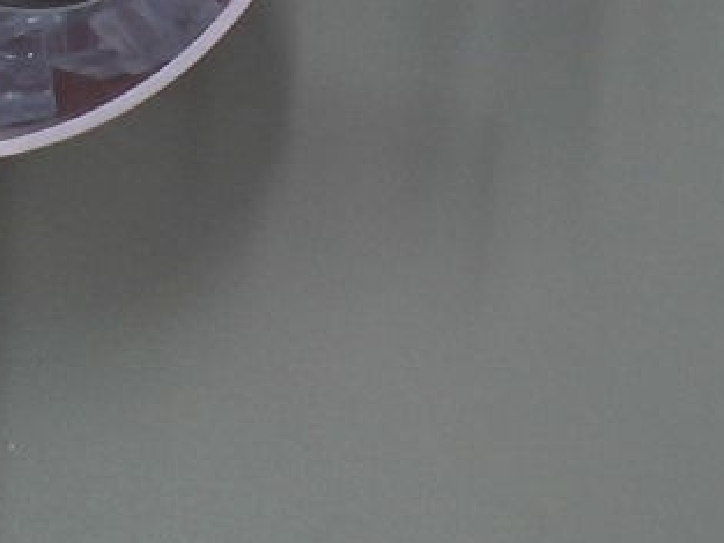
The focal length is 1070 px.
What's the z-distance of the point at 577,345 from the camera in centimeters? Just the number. 37.6
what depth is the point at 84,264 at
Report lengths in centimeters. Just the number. 35.0
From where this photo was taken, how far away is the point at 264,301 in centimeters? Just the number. 35.9
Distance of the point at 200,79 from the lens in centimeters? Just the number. 35.8
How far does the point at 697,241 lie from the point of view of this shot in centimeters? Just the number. 38.2
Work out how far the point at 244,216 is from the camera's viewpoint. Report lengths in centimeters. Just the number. 35.9
